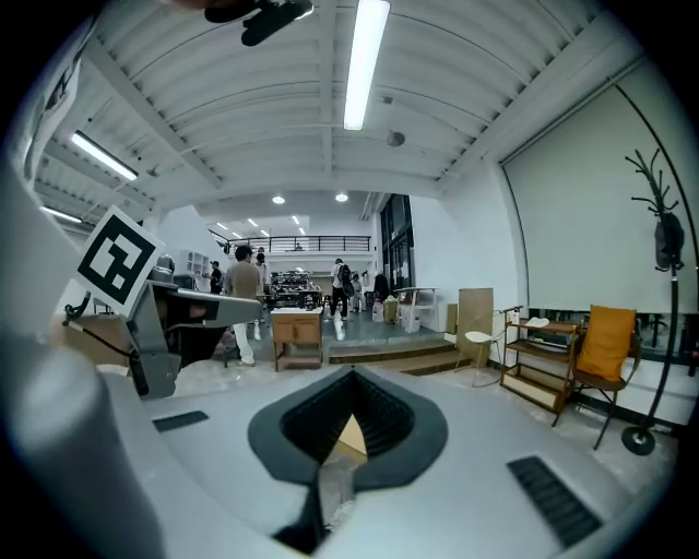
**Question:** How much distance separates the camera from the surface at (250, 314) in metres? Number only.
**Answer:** 0.17

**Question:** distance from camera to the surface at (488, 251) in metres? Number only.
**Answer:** 1.73

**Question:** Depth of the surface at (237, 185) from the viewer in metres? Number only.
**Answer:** 2.13

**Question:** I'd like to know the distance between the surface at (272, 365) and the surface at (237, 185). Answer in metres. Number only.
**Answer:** 2.85

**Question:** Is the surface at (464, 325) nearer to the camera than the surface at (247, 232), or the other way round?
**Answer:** surface at (464, 325)

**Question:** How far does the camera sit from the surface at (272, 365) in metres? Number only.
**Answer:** 2.02

